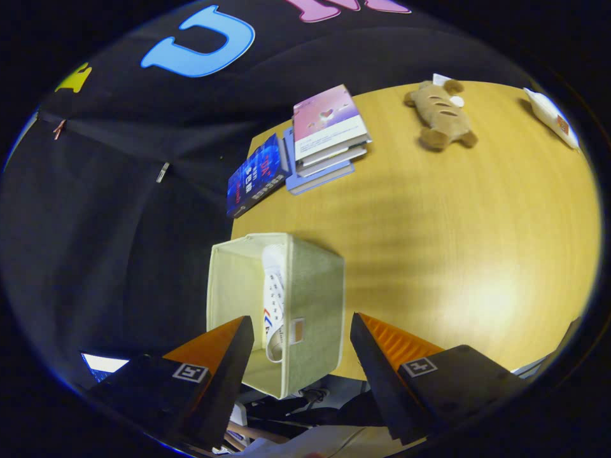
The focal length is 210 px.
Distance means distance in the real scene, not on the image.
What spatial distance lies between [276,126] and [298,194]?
1.382ft

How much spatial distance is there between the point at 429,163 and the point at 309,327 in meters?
0.387

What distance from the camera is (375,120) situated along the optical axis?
44.2cm

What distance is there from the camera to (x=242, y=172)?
611 mm

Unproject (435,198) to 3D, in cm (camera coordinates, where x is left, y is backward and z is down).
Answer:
(-22.5, -31.1, -6.3)

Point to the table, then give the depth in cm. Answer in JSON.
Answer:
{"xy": [461, 242], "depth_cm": 26.4}

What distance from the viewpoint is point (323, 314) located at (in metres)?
0.290

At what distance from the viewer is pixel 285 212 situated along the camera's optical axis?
51.6cm

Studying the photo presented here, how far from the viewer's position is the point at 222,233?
968mm

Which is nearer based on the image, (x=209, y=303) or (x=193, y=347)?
(x=193, y=347)

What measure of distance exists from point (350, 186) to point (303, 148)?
135 mm

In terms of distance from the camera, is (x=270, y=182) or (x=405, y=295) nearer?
(x=405, y=295)

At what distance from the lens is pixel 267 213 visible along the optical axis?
55.6 centimetres

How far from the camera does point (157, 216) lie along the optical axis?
2.481ft

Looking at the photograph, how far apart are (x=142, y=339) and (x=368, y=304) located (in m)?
0.873

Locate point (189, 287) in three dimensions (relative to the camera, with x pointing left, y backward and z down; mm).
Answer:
(501, -772, 288)

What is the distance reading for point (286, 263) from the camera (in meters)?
0.244

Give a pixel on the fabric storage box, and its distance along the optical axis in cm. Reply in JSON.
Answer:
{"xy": [312, 299], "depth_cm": 26.9}

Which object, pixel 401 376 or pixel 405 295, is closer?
pixel 401 376
